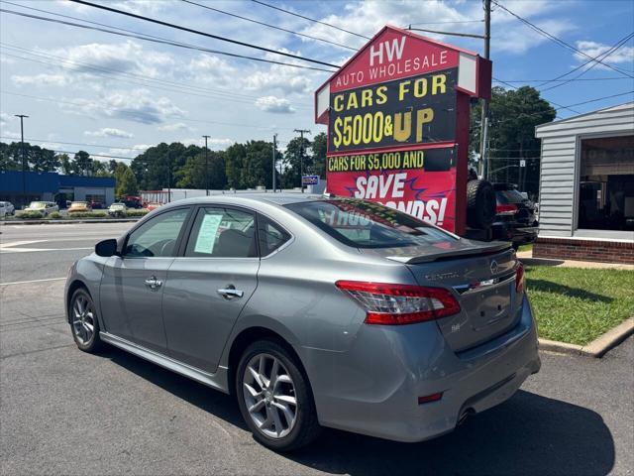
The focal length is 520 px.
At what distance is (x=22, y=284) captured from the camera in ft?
31.8

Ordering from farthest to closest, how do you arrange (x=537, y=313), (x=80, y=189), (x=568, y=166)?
(x=80, y=189)
(x=568, y=166)
(x=537, y=313)

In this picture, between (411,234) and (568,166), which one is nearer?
(411,234)

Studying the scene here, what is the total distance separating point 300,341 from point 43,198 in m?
75.3

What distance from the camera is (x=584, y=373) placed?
15.1ft

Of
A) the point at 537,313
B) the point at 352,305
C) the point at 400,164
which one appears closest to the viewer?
the point at 352,305

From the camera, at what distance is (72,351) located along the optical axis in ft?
17.7

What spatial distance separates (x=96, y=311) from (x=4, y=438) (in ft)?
5.25

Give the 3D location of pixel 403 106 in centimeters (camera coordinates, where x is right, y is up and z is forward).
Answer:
(128, 194, 769)

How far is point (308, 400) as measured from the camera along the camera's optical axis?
3.04m

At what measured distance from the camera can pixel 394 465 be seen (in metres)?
3.10

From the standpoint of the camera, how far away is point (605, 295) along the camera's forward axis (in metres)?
7.45

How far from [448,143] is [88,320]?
16.4ft

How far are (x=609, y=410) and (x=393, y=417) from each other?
2.16 metres

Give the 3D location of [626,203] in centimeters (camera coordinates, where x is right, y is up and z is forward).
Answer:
(674, 74, 1132)

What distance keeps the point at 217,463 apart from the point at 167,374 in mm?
1732

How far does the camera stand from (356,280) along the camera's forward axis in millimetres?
2863

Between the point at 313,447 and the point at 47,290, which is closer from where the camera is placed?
the point at 313,447

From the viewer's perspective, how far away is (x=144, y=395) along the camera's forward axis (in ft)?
13.9

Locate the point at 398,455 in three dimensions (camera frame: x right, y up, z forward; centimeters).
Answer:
(51, -135, 322)

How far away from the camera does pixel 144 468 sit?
3105 mm

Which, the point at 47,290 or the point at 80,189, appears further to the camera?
the point at 80,189

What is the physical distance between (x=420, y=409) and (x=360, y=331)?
49 centimetres
